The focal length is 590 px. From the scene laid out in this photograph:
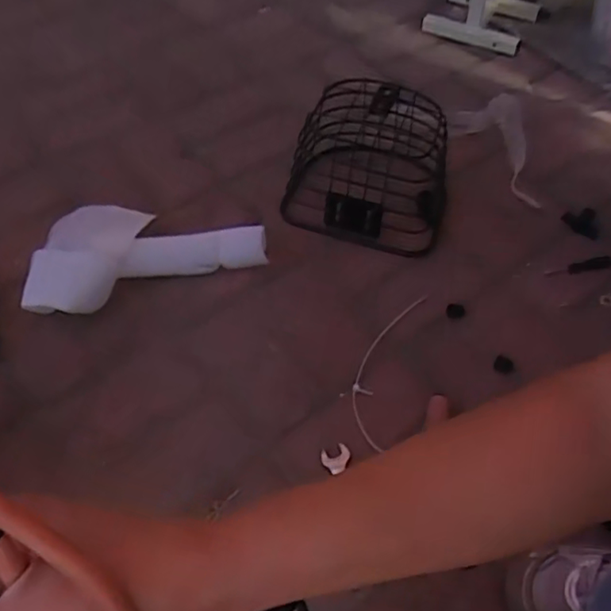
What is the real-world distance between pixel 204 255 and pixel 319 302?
0.172 meters

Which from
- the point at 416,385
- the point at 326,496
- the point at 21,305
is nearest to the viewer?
the point at 326,496

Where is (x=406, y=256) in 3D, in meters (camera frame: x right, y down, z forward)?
(0.147, -0.070, 0.845)

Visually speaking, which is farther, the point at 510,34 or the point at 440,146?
the point at 510,34

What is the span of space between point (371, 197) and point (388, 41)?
44.3 cm

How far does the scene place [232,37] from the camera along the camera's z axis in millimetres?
1047

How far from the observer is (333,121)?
0.901 m

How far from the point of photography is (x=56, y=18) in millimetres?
1308

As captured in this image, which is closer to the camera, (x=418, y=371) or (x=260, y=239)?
(x=418, y=371)

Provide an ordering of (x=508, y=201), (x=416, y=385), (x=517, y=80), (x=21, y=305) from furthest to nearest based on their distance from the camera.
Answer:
1. (x=517, y=80)
2. (x=508, y=201)
3. (x=21, y=305)
4. (x=416, y=385)

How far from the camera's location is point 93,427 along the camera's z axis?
70.9 cm

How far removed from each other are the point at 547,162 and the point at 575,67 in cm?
22.8

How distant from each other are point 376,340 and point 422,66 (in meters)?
0.591

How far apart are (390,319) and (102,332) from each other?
0.383 meters

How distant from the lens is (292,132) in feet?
3.152

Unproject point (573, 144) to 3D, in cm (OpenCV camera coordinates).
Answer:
(44.1, -26.5, 95.6)

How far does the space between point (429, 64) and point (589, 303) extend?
0.565 metres

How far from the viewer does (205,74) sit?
1.028m

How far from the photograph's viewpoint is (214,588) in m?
0.242

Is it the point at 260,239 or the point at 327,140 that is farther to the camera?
the point at 327,140

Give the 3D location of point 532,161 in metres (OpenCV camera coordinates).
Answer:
(0.366, -0.231, 0.937)

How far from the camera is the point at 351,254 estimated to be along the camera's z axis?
0.850 metres

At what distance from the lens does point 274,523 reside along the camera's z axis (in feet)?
0.853
